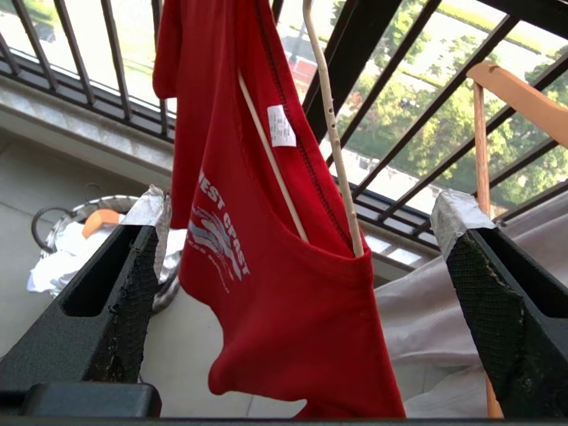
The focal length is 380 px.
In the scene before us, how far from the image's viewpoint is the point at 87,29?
1.03m

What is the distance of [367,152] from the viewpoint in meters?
1.11

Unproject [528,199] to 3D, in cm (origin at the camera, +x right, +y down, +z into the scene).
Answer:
(65.6, -3.7, 104.3)

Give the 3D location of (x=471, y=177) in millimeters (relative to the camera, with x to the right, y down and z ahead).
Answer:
(494, -94, 1024)

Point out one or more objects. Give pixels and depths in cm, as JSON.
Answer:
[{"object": "pale garment", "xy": [421, 310], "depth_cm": 70.3}]

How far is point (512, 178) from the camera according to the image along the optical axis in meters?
0.99

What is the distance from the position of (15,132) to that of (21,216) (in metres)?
0.32

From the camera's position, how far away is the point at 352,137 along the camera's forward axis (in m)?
1.06

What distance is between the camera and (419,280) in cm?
71.6

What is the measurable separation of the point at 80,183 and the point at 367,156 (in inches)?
42.72

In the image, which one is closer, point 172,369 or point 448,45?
point 448,45

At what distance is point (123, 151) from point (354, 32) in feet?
2.78

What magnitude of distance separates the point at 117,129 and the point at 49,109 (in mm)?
235

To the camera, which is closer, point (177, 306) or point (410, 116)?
point (410, 116)

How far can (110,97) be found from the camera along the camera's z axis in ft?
4.12

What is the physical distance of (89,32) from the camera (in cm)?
103.8

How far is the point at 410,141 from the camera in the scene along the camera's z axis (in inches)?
38.83
